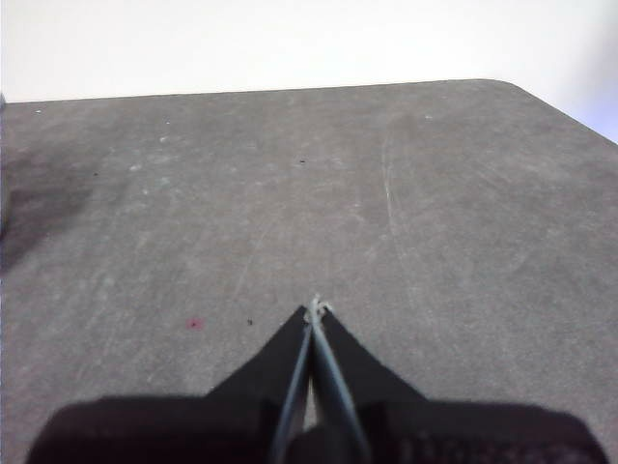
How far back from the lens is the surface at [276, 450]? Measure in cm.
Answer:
The surface at [276, 450] sits about 7.3cm away.
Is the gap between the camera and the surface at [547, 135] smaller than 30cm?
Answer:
no
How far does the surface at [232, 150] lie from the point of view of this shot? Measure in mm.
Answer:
Maybe 522mm.
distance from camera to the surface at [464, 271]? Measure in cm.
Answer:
It's about 32.9cm away.
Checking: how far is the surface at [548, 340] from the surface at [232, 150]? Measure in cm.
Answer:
Just about 38.7cm.
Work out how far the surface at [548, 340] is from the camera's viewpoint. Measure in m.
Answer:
Approximately 0.272m.
